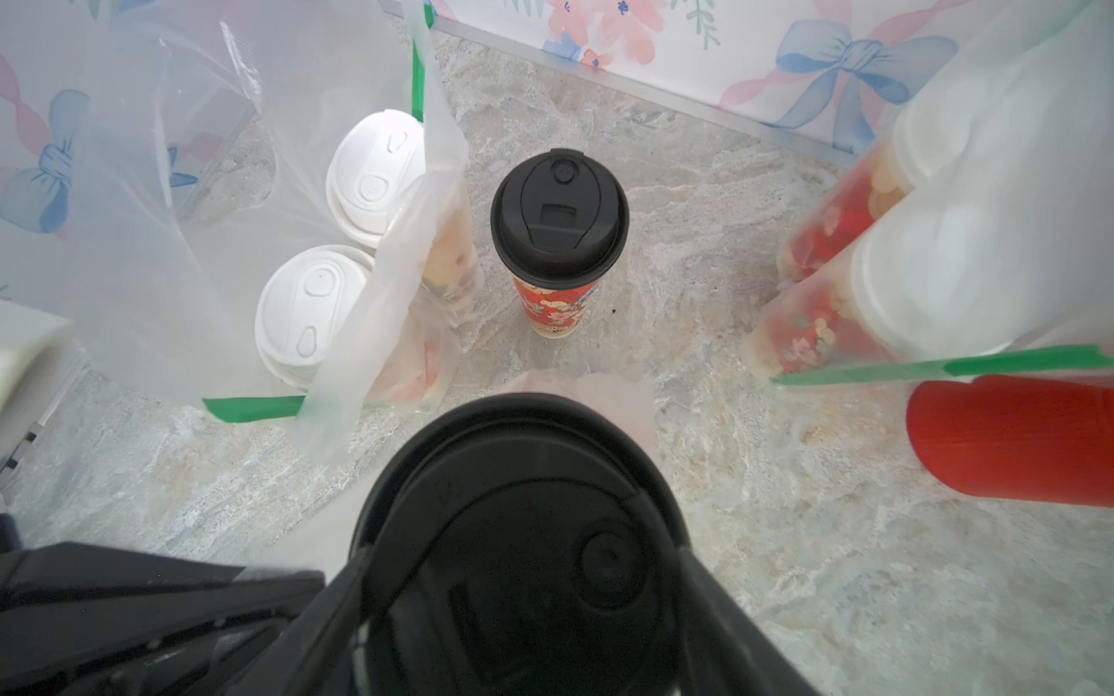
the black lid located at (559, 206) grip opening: 85 millimetres
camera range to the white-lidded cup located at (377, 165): 257 millimetres
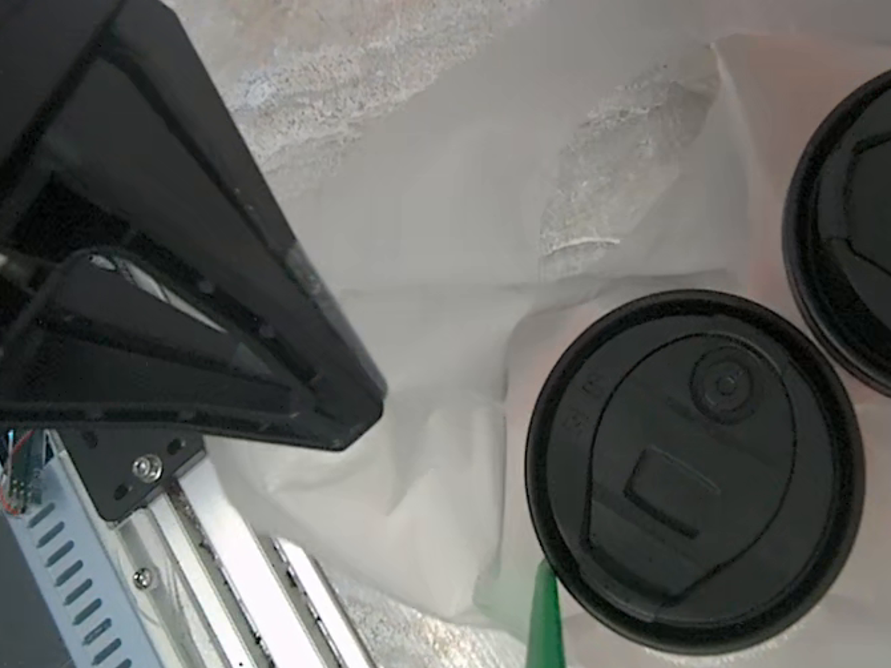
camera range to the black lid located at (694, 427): 231 millimetres
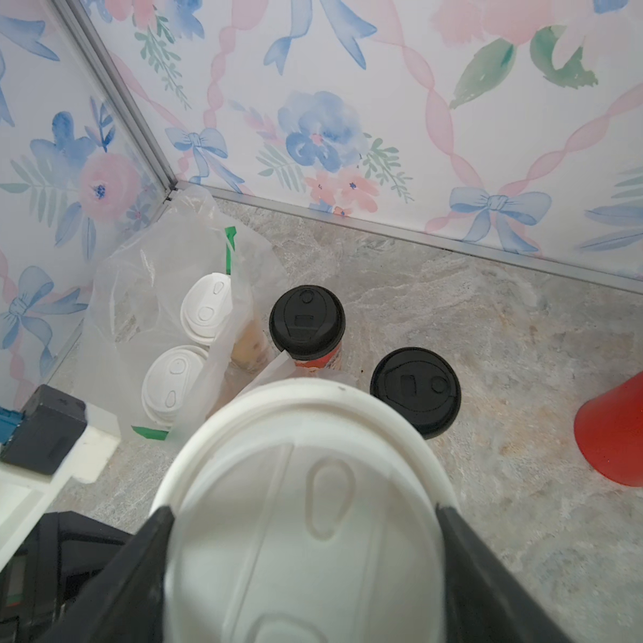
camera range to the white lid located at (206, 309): 438 millimetres
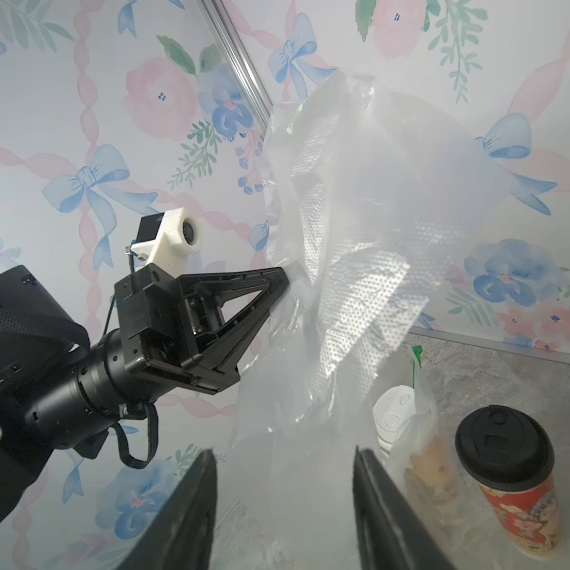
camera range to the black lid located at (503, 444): 335 millimetres
